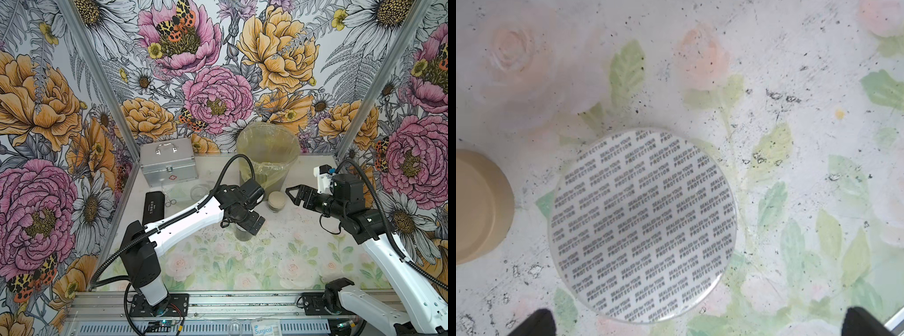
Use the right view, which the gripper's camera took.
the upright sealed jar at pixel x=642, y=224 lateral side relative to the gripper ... left
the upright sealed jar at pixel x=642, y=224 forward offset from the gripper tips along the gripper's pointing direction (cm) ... 4.4
